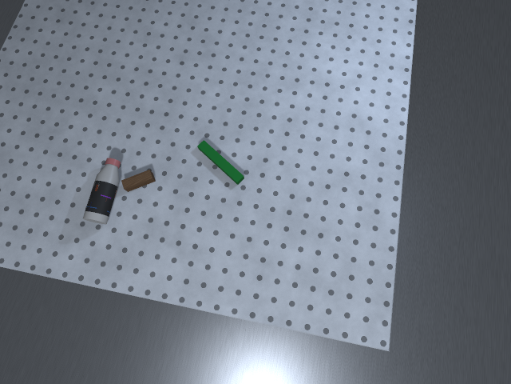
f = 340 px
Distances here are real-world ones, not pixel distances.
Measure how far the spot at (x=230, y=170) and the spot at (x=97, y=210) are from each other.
Approximately 0.29 metres
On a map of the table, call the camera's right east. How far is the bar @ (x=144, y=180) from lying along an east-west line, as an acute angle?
Approximately 22°
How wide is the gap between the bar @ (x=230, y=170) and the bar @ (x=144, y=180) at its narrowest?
Approximately 0.12 metres
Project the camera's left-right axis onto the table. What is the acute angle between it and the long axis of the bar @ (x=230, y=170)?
Approximately 44°
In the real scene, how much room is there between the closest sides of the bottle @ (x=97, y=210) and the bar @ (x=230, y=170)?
Approximately 0.17 metres
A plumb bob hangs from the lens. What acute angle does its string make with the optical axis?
Approximately 17°
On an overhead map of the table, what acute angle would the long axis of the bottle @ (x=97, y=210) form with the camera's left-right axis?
Approximately 80°
